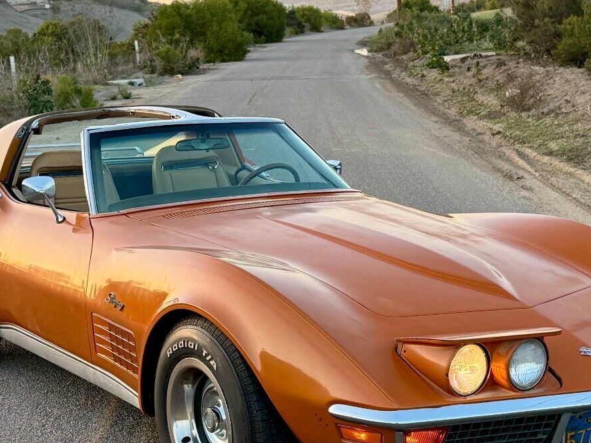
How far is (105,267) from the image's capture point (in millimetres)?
3884

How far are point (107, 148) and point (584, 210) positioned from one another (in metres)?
5.73

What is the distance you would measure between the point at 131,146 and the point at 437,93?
17.6 metres

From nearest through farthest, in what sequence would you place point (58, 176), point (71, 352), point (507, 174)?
point (71, 352) → point (58, 176) → point (507, 174)

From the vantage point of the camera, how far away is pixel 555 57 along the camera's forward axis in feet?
69.9

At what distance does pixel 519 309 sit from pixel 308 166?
1.88 metres

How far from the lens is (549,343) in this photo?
3.12 meters

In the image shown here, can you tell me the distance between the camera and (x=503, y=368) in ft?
9.60

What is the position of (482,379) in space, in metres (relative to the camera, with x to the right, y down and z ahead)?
(0.56, 0.47, 2.90)

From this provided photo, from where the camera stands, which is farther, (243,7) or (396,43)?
(243,7)

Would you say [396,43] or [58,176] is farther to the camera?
[396,43]

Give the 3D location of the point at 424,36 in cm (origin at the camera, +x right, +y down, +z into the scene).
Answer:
(430, -618, 3286)

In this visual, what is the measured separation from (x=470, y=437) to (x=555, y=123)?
1237cm

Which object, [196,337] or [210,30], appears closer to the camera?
[196,337]

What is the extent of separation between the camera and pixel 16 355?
5.29 m

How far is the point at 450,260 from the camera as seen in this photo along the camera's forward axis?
11.8 ft

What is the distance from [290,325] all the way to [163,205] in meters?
1.42

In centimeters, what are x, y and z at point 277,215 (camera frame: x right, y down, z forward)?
(-8, -3, 423)

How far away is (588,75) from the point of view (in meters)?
17.9

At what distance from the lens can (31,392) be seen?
15.4 feet

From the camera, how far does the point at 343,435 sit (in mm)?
2895

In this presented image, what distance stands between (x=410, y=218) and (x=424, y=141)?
9873mm

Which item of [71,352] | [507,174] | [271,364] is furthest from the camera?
[507,174]
